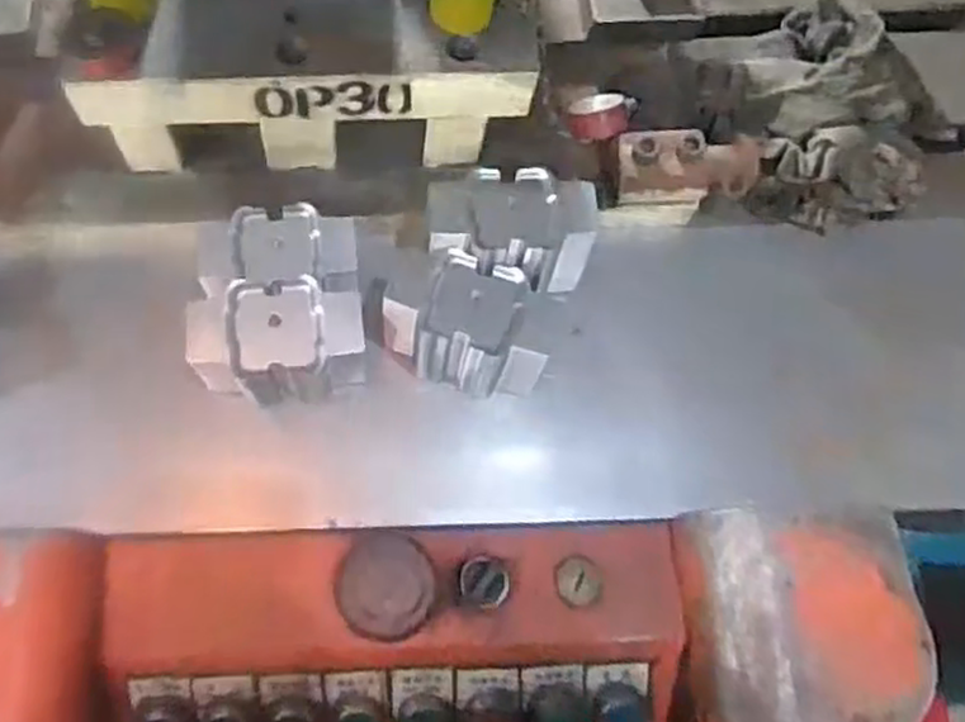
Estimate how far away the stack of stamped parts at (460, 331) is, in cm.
57.1
